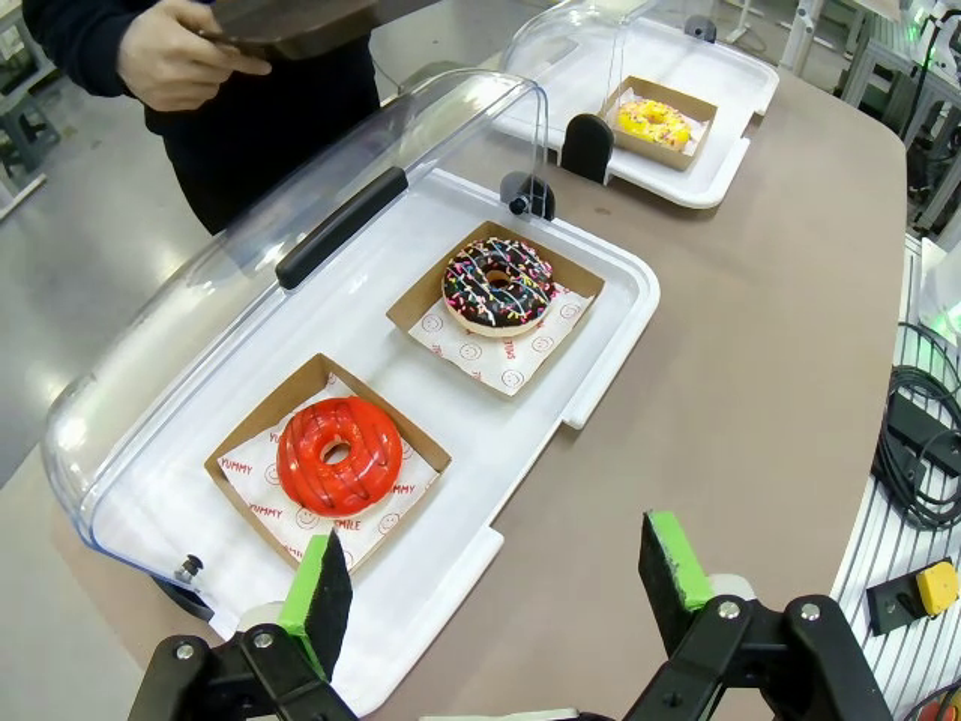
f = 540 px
If the camera pans left, does the white display tray at pixel (161, 509) leave the frame later or earlier than whatever is at the centre right now?
a) earlier
b) later

b

Is the red glazed donut at pixel (338, 488) the wrong answer to 'which is more to the left in this image, the red glazed donut at pixel (338, 488) or the sprinkled donut at pixel (499, 284)?'
a) no
b) yes

a

Suppose the image is mirrored so that its left and right trade places. Is the yellow donut at pixel (652, 120) then on the left or right side?
a) right
b) left

b

